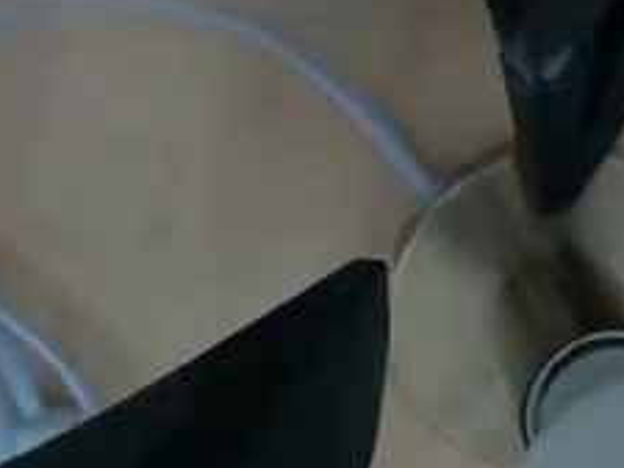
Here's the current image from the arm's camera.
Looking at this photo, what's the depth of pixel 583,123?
Close to 19 centimetres.

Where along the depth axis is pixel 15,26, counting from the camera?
The depth is 25 centimetres.

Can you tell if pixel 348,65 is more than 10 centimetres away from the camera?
yes

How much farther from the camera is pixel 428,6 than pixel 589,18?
Pixel 428,6 is farther by 7 centimetres.

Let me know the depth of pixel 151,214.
About 26 centimetres.

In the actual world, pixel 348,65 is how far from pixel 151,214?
It comes to 7 centimetres.

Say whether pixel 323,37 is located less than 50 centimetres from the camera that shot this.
yes

